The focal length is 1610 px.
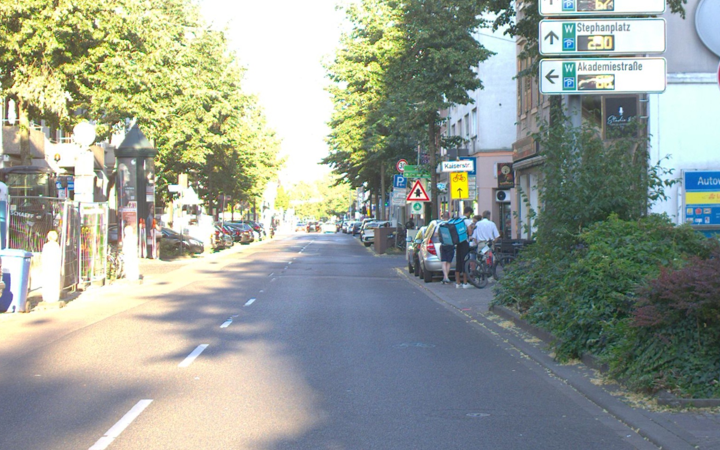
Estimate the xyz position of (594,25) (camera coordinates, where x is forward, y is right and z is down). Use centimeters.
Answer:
(2310, 336, -284)

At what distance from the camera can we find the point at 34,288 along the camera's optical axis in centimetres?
2735

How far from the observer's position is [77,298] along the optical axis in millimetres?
29263

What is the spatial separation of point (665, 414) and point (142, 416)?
13.2ft

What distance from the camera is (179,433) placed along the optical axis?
11.3 meters

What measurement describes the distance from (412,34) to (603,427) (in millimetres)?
38077

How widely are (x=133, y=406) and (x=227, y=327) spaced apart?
952 centimetres

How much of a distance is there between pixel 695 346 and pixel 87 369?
6282 mm

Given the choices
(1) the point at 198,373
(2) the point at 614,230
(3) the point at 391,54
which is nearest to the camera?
(1) the point at 198,373

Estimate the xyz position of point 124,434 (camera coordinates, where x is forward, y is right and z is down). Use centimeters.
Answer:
(1114, -163, 144)

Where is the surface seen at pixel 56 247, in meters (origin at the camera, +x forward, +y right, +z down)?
(33.93, -6.42, 0.47)

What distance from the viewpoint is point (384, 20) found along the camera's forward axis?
49.2 m

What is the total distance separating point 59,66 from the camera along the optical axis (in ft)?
133

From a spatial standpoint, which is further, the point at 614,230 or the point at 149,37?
the point at 149,37

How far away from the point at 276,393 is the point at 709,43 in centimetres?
2378

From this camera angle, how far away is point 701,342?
13.5 meters

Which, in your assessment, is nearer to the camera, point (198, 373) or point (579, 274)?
point (198, 373)

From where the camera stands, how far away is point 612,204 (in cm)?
1999

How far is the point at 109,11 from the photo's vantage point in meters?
40.1

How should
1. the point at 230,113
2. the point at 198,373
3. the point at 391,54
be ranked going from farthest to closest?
the point at 230,113 → the point at 391,54 → the point at 198,373

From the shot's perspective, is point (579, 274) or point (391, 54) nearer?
point (579, 274)

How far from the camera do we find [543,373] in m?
16.0

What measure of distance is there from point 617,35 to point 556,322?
4.85m
